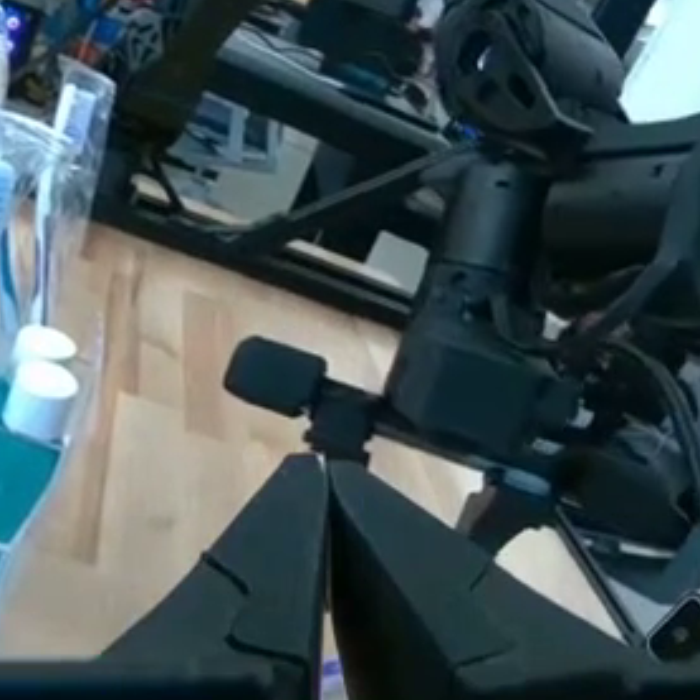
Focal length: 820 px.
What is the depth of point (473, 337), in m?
0.321
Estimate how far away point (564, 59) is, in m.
0.342
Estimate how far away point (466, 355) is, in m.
0.305
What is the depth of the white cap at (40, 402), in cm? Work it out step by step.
Actual size ≈ 2.7 cm
Edges: (29, 436), (53, 364)
Size in the image = sqrt((53 - 29)^2 + (436 - 364)^2) = 76 px
Depth = focal length * actual size / size in the image = 820 * 2.7 / 76 = 29.1 cm
